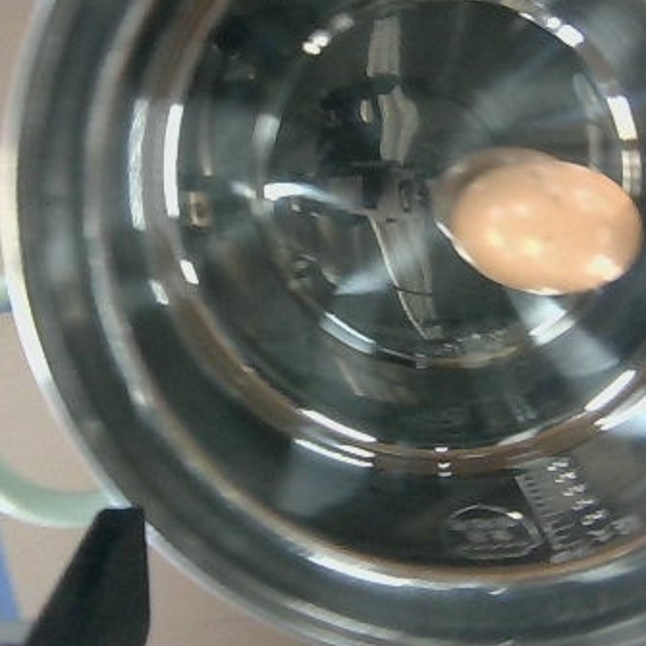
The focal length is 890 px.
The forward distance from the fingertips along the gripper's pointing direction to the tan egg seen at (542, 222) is 11.1 centimeters.
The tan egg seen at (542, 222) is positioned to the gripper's right.
